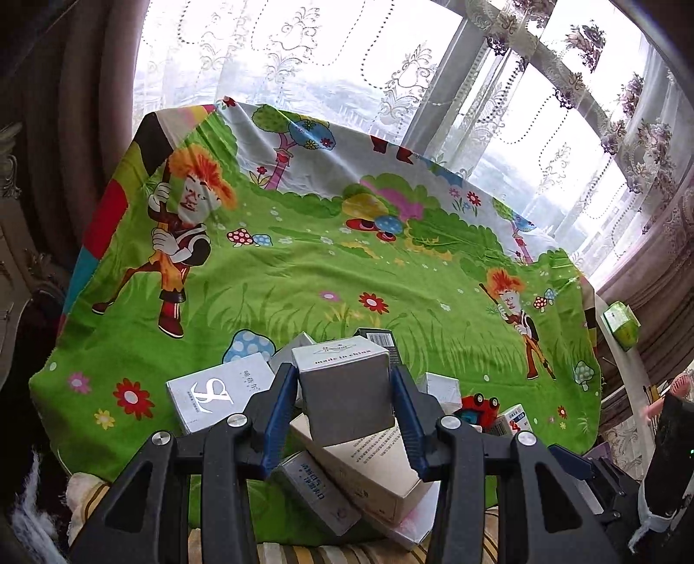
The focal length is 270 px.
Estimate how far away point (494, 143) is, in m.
0.494
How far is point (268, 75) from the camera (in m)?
0.389
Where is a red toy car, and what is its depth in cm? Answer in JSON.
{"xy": [480, 412], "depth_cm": 24.8}
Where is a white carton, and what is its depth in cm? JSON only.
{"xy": [343, 375], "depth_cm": 10.7}
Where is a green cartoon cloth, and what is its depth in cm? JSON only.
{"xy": [276, 226], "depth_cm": 38.0}
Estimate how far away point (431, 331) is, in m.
0.345
